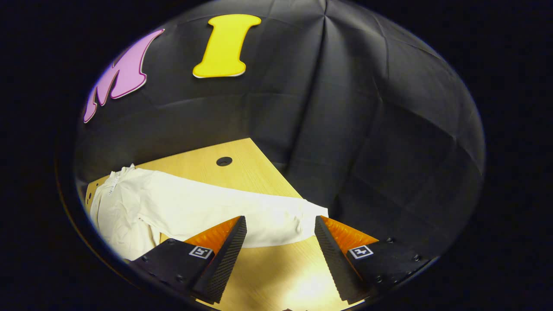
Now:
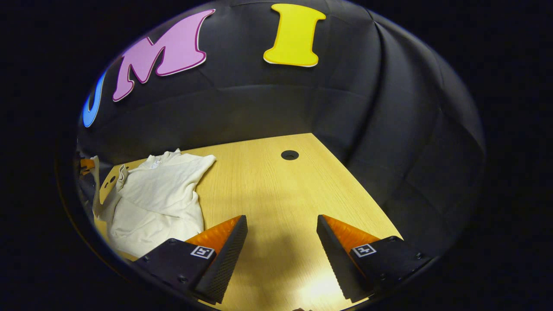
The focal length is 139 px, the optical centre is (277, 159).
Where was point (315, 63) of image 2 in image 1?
[242, 71]
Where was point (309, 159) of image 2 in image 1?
[242, 163]
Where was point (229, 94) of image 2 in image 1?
[166, 110]
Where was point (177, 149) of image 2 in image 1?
[131, 164]
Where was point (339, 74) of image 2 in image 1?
[269, 78]
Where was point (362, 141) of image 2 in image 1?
[300, 140]
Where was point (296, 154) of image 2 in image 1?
[230, 160]
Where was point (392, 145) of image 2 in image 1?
[331, 141]
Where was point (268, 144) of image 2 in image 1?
[206, 153]
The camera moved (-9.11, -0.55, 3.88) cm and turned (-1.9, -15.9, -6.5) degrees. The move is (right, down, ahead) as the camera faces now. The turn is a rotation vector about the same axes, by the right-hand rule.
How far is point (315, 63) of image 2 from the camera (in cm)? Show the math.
Same point in image 1: (242, 71)
Lens distortion: too large to triangulate
Depth: about 31.9 cm
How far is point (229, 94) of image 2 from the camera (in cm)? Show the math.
Same point in image 1: (166, 110)
Lens distortion: too large to triangulate
Depth: about 35.0 cm
